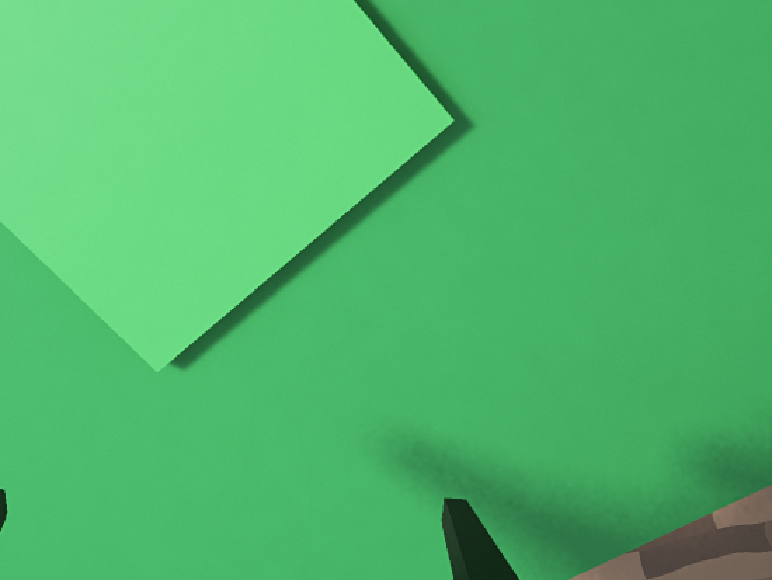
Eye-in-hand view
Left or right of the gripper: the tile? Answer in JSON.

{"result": "left"}

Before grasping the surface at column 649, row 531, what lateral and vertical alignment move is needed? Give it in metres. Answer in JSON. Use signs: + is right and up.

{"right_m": 0.094, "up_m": -0.054}

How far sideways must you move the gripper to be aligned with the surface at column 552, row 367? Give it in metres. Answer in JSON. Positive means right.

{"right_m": 0.067}

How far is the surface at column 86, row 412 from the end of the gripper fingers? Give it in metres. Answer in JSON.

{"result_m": 0.087}

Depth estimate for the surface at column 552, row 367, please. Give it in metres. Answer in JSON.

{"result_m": 0.206}

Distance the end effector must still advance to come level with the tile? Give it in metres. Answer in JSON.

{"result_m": 0.069}

